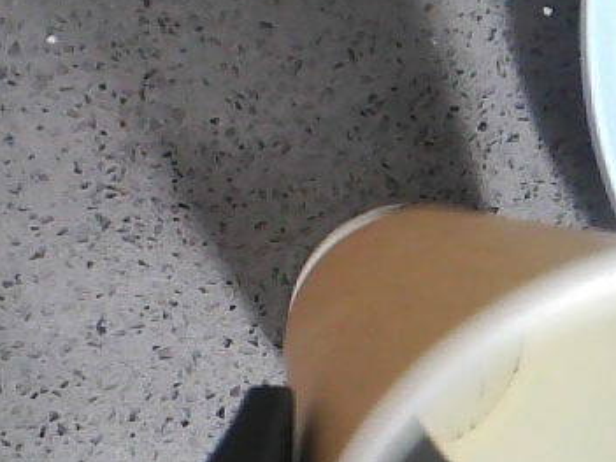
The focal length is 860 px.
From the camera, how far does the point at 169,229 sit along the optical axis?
20.5 centimetres

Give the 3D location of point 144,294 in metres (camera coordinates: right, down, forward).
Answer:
(-0.038, 0.015, 0.205)

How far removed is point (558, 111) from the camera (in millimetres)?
215

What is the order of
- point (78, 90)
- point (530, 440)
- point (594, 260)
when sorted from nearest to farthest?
point (594, 260) → point (530, 440) → point (78, 90)

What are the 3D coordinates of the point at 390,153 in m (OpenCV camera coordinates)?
(0.020, -0.019, 0.210)

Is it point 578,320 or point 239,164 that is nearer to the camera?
point 578,320

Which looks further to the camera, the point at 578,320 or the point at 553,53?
the point at 553,53

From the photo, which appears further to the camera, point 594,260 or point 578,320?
point 578,320

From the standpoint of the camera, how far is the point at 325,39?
0.207 m

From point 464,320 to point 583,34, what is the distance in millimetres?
126

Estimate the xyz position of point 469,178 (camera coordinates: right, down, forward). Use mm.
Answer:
(40, -13, 213)

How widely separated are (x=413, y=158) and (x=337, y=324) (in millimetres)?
85

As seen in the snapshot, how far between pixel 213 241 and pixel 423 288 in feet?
0.328

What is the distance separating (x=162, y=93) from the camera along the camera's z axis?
0.203m

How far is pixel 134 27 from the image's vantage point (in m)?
0.201

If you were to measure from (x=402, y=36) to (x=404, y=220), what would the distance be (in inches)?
1.88

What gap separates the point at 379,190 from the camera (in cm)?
21.0

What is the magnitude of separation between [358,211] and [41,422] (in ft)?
0.293

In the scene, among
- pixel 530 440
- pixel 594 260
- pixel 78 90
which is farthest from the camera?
pixel 78 90

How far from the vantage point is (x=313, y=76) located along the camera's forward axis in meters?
0.207

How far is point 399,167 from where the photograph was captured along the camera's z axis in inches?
8.29

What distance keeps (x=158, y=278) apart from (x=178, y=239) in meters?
0.010

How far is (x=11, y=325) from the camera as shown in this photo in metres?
0.201
